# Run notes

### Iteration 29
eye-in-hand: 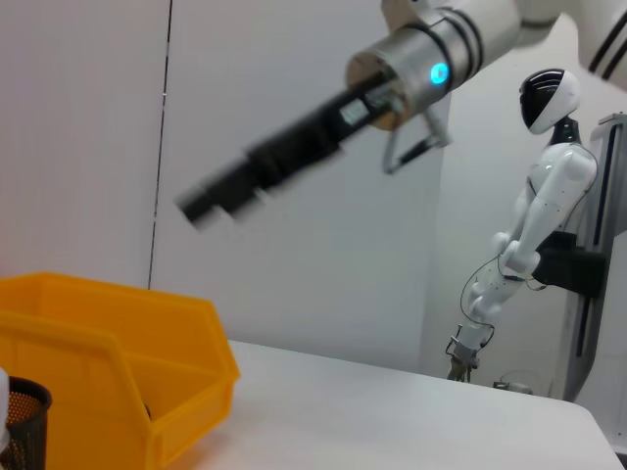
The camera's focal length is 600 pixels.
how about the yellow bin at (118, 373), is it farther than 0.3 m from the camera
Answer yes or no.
yes
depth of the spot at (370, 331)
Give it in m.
In camera coordinates, the spot at (370, 331) has a depth of 0.815 m.
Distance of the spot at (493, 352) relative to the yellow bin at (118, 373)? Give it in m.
The Euclidean distance from the yellow bin at (118, 373) to the spot at (493, 352) measures 2.149 m.

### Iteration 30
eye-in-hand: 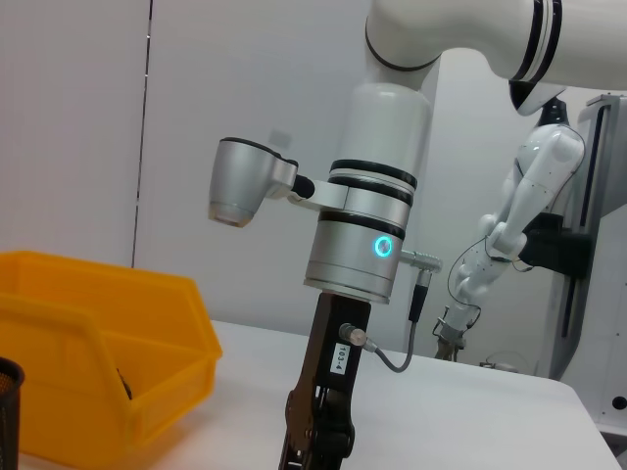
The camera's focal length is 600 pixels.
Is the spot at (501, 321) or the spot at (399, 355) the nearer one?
Between the spot at (399, 355) and the spot at (501, 321), the nearer to the camera turns out to be the spot at (399, 355).
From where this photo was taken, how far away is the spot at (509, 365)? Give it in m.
The spot at (509, 365) is at a depth of 2.345 m.
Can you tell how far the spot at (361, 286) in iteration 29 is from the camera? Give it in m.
As far as I can tell, the spot at (361, 286) in iteration 29 is 0.814 m from the camera.
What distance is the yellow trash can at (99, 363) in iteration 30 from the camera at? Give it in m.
Along the camera's viewing axis, the yellow trash can at (99, 363) in iteration 30 is 0.396 m out.
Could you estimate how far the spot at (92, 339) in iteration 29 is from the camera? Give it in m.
Measured from the camera, the spot at (92, 339) in iteration 29 is 0.406 m away.
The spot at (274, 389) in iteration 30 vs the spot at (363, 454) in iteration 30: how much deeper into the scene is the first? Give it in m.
The spot at (274, 389) in iteration 30 is more remote from the camera than the spot at (363, 454) in iteration 30 by 0.115 m.
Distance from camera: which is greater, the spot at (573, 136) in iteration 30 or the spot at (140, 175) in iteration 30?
From the camera's viewpoint, the farther of the spot at (573, 136) in iteration 30 and the spot at (140, 175) in iteration 30 is the spot at (573, 136) in iteration 30.
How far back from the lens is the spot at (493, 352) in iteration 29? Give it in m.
The spot at (493, 352) in iteration 29 lies at roughly 2.343 m from the camera.
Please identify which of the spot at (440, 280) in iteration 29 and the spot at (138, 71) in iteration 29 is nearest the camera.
Comparing the spot at (440, 280) in iteration 29 and the spot at (138, 71) in iteration 29, the smaller distance from the camera belongs to the spot at (138, 71) in iteration 29.
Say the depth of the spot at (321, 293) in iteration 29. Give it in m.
Seen from the camera, the spot at (321, 293) in iteration 29 lies at a depth of 0.824 m.
